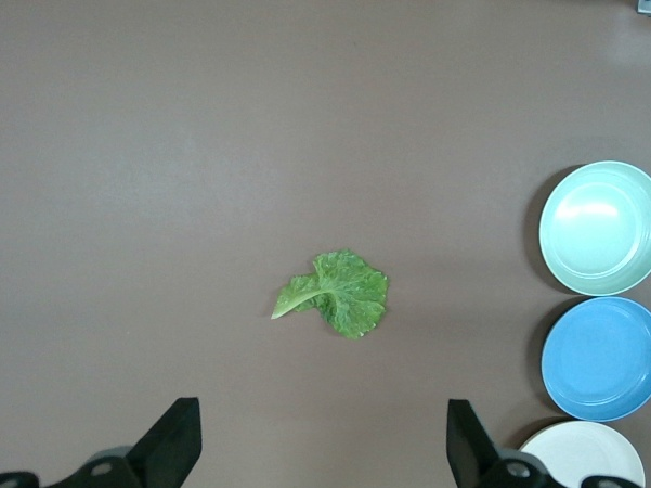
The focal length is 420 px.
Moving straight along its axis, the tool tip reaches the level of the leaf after 447 mm.
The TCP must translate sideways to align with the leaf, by 2 mm to the right.
